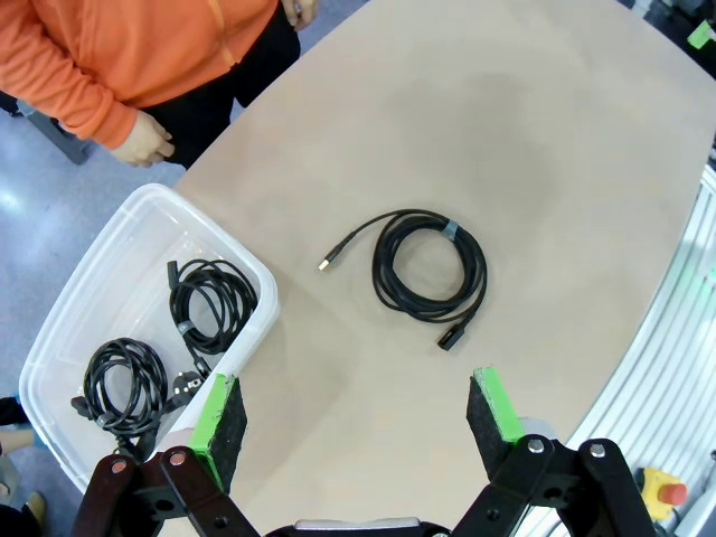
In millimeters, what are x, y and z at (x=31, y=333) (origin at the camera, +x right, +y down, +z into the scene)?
(-1513, 269, 1442)

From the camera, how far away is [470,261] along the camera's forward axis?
0.45 meters

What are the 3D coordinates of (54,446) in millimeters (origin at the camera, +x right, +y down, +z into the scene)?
(-349, 197, 344)

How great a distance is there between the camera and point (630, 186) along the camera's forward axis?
0.46 m

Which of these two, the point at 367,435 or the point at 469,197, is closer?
the point at 367,435

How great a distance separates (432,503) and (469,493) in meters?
0.04

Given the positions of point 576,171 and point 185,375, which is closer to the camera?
point 185,375

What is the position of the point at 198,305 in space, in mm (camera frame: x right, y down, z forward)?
(-192, 36, 467)

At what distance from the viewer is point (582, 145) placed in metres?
0.48

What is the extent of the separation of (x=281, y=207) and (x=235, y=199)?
0.214 feet

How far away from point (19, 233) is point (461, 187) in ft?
7.07

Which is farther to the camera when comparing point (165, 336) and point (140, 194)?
point (165, 336)

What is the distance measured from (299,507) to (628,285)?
0.49m

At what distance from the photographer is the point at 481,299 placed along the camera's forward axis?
1.457ft

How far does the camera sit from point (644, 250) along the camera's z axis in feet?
1.46

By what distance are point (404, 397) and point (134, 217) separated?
1.189ft

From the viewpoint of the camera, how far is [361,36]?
0.54 metres

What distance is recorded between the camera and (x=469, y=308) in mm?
442

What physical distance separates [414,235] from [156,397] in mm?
360

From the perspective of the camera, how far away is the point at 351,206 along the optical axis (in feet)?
1.60

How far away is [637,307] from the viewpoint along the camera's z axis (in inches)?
17.05
